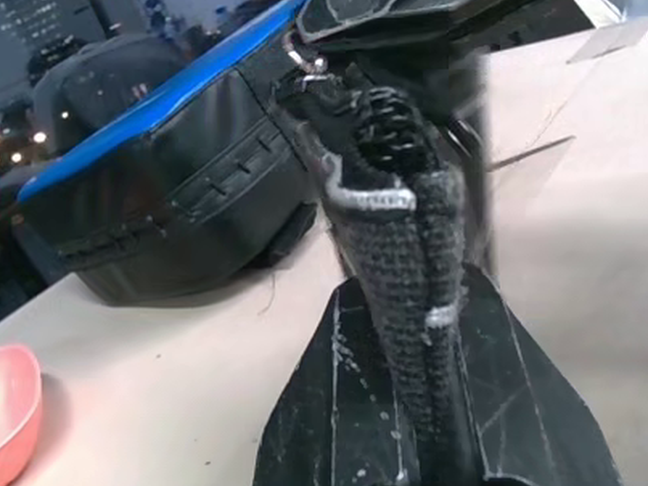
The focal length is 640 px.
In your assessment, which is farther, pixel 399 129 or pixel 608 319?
pixel 608 319

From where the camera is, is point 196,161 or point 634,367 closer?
point 634,367

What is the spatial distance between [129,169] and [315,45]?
0.295 meters

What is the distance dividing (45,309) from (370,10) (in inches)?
20.59

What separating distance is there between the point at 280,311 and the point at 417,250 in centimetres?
30.9

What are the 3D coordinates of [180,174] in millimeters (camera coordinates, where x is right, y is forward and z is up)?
(-83, 371, 39)

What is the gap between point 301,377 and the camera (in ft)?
0.230

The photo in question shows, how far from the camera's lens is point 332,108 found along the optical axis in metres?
0.080

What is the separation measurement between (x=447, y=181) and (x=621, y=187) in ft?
0.979

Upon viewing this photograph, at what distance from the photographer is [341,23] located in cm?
9.8

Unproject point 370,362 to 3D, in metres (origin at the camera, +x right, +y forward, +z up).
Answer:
(0.005, 0.069, -0.013)

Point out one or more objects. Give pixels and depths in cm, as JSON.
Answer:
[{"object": "black fabric", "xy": [393, 193], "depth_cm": 6.3}]

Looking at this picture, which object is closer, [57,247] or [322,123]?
[322,123]

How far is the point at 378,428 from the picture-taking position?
0.200 feet

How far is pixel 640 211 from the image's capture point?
294mm

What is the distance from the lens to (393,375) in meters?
0.065

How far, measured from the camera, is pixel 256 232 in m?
0.397

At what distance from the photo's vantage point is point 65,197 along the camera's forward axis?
0.421 metres
